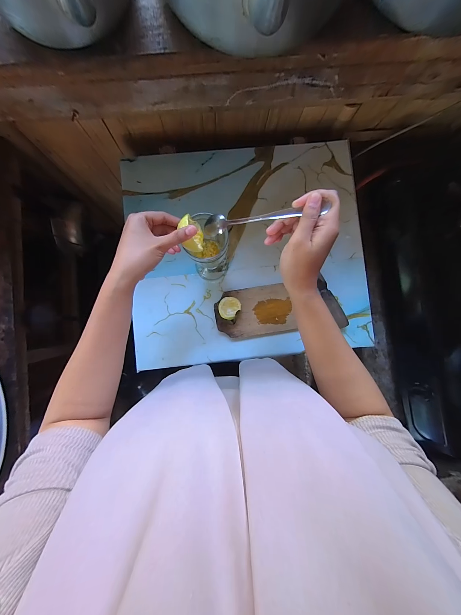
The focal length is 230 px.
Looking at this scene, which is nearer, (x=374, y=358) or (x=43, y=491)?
(x=43, y=491)

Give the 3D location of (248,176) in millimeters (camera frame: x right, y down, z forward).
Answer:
(46, -329, 589)

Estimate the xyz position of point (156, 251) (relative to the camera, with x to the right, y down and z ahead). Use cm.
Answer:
(-9.8, -7.3, 31.1)

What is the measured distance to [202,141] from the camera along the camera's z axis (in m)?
0.63

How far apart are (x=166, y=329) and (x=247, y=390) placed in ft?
1.04

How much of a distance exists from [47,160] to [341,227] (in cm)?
81.4

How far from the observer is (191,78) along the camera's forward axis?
43.1 cm

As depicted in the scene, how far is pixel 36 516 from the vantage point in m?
0.20

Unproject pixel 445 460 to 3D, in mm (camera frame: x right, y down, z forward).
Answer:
(576, 410, 629)

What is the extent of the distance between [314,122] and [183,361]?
0.70 m

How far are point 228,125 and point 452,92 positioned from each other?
0.53 meters

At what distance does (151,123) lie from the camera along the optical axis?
0.57 meters

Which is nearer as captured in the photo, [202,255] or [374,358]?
[202,255]

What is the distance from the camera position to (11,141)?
55.9 cm

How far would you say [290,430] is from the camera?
216 millimetres

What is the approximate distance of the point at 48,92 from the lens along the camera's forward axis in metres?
0.42

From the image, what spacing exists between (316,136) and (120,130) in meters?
0.51

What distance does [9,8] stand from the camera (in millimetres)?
267

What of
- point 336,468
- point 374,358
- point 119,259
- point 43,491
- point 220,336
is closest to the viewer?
point 336,468

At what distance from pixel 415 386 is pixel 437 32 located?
663 mm

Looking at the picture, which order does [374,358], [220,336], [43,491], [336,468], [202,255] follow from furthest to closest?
[374,358], [220,336], [202,255], [43,491], [336,468]

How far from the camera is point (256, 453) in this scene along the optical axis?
19.4 centimetres

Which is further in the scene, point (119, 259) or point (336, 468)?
point (119, 259)
